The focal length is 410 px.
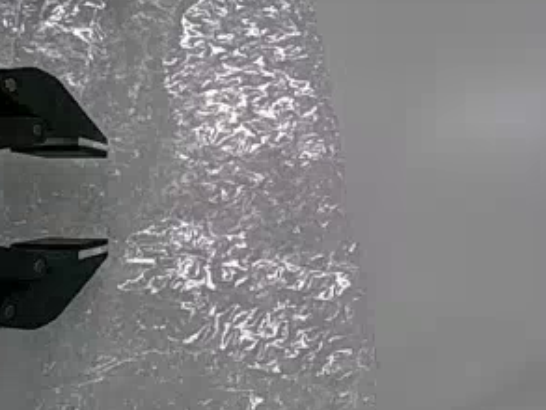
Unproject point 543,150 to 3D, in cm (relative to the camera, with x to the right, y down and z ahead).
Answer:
(21.2, -4.3, 31.5)

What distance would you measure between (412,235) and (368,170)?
1.97 inches

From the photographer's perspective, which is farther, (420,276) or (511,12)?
(511,12)

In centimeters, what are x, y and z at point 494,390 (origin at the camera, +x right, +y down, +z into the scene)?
(14.0, 11.7, 25.7)

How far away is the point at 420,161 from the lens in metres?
0.268

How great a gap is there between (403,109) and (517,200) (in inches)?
4.41

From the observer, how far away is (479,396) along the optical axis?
252mm

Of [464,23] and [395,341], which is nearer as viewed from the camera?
[395,341]

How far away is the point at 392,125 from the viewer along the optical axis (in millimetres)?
265

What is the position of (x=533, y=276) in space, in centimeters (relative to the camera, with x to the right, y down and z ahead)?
(18.5, 5.1, 28.7)

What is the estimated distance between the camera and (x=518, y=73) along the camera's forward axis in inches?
12.62

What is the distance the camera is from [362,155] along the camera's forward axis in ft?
0.826

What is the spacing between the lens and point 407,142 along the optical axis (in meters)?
0.267

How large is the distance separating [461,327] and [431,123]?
135 millimetres

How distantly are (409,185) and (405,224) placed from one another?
0.026 m

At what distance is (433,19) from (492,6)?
70 millimetres

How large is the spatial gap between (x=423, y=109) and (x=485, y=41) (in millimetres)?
94

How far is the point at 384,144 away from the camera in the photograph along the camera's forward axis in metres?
0.260

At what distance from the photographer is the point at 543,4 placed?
1.140 feet

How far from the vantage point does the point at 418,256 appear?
9.99 inches
